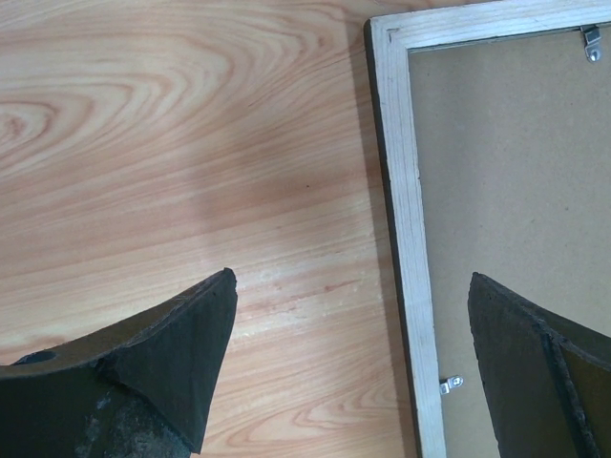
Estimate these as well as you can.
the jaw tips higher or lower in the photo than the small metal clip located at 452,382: Higher.
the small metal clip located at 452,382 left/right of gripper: Right.
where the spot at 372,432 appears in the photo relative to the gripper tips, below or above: Below.
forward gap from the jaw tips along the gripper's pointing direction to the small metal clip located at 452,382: 0.010 m.
